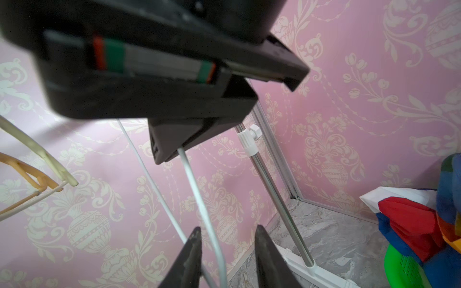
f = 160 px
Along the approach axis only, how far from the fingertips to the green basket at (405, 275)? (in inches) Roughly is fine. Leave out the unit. 4
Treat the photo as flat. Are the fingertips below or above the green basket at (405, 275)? above
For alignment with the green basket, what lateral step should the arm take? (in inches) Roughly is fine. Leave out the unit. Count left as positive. -12
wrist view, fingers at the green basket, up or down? down
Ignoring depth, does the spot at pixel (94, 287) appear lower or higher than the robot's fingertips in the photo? lower
